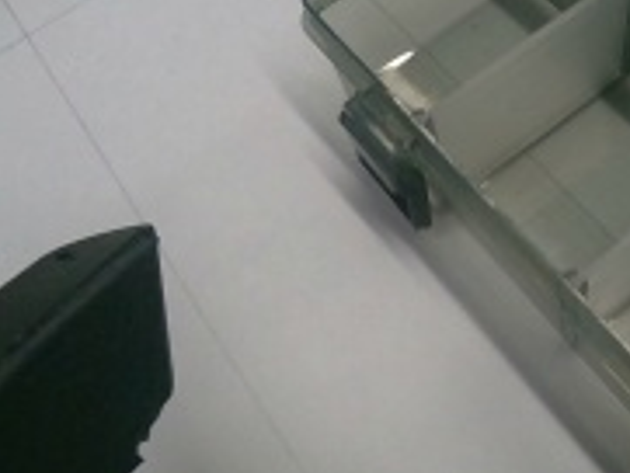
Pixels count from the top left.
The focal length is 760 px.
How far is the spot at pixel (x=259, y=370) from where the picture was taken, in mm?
192 mm
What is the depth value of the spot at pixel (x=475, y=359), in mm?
177 mm
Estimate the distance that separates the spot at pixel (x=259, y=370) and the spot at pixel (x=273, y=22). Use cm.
10.9 cm
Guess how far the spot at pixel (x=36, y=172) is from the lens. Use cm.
23.8 cm
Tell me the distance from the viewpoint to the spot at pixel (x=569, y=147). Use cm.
19.0 cm
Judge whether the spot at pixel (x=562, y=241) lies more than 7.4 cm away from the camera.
Yes
